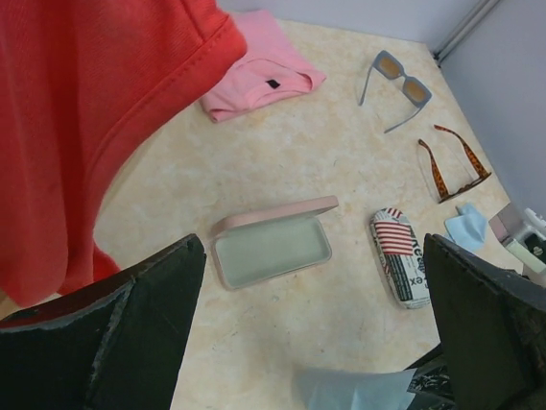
If you want to line up with the light blue cloth near (355, 397), is it a left or a right move?
[a] right
[b] left
-> [a] right
The flag-patterned case near (401, 257), left of the hand or right of it?
[a] left
[b] right
-> [b] right
how far r the fingers from the open pink case near (272, 246)
[a] 89 centimetres
[b] 38 centimetres
[c] 58 centimetres
-> [b] 38 centimetres
